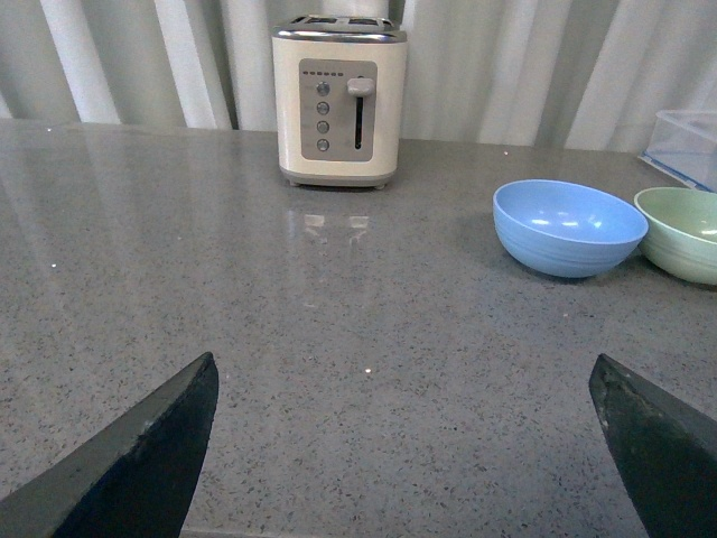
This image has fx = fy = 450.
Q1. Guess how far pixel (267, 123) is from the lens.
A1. 81 cm.

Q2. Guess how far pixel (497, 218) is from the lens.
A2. 41 cm.

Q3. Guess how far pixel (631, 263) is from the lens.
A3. 45 cm.

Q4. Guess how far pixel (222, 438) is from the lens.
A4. 25 cm.

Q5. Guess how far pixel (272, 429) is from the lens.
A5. 26 cm.

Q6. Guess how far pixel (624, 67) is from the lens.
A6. 69 cm.

